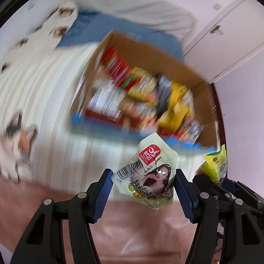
- the open cardboard box located at 162,59 compared to the bed located at 46,95, nearer: the bed
- the glossy pale green pouch located at 149,175 depth (from camera): 0.106 meters
- the surface at 241,148 range from camera: 1.226 meters
- the surface at 79,127 depth value: 0.195 meters
- camera distance difference the surface at 79,147 vs the surface at 122,172: 0.142 meters
- the surface at 106,162 camera depth: 0.271 meters
- the surface at 121,217 observed depth: 0.256 meters
- the surface at 116,236 z-depth: 0.236 meters
